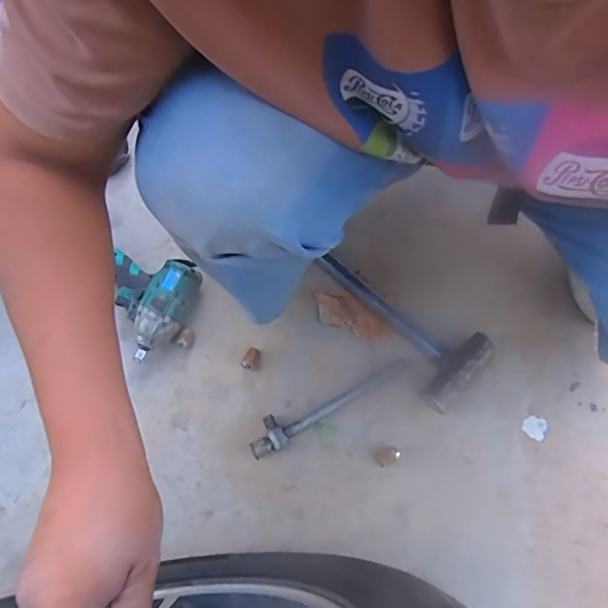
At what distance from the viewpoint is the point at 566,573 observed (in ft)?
1.731

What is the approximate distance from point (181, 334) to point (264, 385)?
137mm

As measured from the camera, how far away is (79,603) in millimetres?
223

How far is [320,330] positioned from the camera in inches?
25.11

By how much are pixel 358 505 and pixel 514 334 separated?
0.317m

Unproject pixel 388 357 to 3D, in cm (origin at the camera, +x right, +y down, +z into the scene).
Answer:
(11.6, 7.3, 60.6)

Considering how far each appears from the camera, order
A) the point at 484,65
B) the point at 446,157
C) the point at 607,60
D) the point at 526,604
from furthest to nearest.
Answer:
the point at 526,604
the point at 446,157
the point at 484,65
the point at 607,60

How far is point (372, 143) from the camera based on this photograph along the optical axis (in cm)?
31.0

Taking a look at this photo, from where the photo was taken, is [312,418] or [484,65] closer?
[484,65]

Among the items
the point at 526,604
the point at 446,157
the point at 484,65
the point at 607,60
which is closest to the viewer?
the point at 607,60

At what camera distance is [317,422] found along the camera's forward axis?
58.9 cm

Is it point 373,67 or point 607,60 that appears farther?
point 373,67

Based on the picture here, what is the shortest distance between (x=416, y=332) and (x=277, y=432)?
0.763 feet

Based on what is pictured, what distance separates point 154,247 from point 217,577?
456 millimetres

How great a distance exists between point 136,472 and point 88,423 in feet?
0.135

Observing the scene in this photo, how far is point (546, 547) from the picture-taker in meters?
0.537

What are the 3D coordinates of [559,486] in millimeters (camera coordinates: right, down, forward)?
(326, 233, 563)

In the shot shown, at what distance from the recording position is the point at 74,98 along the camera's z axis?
242mm

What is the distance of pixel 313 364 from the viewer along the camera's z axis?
2.038ft

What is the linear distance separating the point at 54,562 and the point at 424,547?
46.0 cm

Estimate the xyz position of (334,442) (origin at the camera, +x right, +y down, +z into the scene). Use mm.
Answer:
(41, 184, 586)

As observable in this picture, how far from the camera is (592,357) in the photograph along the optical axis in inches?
24.23

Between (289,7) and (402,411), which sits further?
(402,411)
